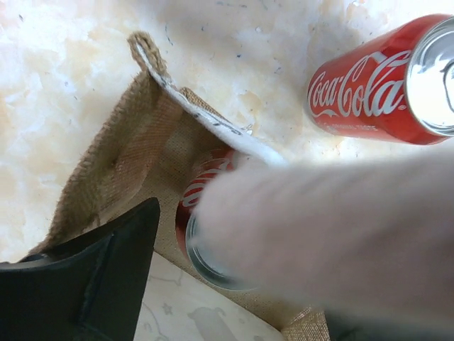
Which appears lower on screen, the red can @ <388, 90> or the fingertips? the fingertips
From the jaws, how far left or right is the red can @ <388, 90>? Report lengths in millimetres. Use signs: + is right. 75
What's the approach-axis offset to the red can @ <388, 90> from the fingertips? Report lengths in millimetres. 35
